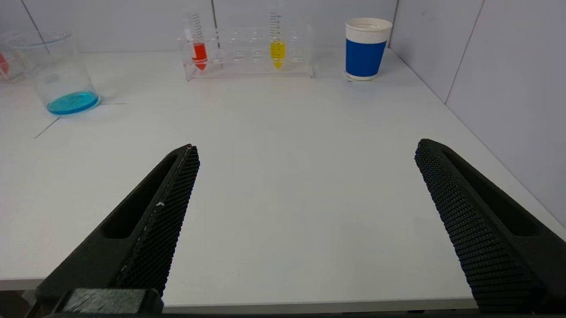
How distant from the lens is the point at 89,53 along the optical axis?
2.183ft

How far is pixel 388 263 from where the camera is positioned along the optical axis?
0.234 metres

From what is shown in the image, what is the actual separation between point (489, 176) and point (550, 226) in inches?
2.86

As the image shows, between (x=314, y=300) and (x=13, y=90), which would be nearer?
(x=314, y=300)

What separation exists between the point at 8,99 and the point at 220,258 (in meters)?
0.514

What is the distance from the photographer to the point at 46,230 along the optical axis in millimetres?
266

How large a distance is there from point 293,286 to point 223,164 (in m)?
0.170

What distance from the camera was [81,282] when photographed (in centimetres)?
6.5

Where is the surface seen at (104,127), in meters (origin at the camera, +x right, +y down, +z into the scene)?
(-0.257, -0.050, 0.407)

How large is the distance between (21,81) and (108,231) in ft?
2.190

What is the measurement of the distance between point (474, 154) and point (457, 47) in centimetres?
17.3

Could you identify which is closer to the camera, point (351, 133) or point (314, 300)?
point (314, 300)

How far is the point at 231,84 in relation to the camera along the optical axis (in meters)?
0.514

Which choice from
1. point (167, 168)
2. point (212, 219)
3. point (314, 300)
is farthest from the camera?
point (212, 219)

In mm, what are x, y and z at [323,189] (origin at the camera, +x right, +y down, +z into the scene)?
(41, 28, 302)

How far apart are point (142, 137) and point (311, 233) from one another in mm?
268

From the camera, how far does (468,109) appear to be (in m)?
0.395

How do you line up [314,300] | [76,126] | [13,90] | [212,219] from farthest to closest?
[13,90]
[76,126]
[212,219]
[314,300]

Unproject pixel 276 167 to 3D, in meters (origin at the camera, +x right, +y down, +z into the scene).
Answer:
(-0.010, 0.005, 0.333)

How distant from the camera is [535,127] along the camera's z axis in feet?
0.951

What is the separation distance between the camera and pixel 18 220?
27.6cm

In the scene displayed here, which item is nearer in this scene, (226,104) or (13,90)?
(226,104)

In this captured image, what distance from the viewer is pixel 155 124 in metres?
0.411
